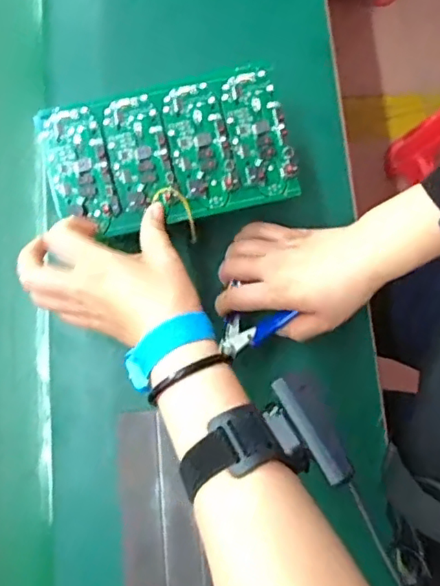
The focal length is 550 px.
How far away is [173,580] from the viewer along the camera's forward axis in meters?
0.476

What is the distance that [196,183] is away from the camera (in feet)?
1.382

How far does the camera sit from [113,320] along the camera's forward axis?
37.8cm

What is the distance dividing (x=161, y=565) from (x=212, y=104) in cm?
37.6

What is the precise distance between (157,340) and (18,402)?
0.201m

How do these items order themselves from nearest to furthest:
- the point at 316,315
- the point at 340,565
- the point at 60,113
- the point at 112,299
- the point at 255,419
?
the point at 340,565
the point at 255,419
the point at 112,299
the point at 60,113
the point at 316,315

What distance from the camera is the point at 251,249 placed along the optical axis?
0.460m

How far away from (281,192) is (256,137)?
47 millimetres

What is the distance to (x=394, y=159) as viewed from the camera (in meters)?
1.224

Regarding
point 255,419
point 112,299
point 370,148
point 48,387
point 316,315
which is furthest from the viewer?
point 370,148

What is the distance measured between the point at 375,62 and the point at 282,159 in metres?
1.096

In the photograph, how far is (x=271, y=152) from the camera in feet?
1.388

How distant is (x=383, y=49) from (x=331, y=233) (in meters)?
1.108

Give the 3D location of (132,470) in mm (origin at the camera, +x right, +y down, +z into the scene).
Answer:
(-77, 152, 494)

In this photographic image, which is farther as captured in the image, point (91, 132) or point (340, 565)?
point (91, 132)

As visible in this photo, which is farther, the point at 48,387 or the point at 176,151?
the point at 48,387

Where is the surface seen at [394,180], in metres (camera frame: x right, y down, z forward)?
(0.395, -0.258, 1.237)

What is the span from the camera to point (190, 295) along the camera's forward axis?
0.371 m

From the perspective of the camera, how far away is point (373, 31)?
1279 millimetres

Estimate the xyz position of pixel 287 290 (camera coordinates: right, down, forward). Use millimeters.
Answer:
(52, -3, 431)

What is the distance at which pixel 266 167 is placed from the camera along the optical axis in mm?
425

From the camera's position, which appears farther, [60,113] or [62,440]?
[62,440]

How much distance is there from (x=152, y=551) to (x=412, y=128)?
1055 mm
